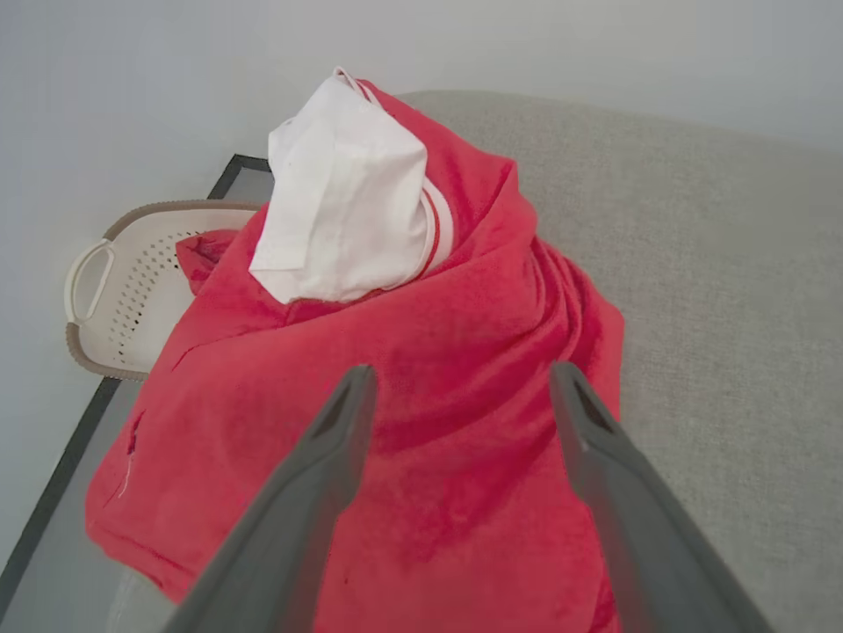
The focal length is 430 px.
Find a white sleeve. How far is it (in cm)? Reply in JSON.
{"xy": [345, 202], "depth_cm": 21.3}
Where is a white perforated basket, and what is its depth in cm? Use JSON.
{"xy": [137, 299], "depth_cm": 60.9}
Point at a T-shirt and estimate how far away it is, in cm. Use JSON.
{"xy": [437, 421], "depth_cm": 20.0}
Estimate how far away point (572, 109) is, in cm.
35.2
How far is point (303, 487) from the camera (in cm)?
6.8
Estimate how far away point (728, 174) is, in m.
0.301
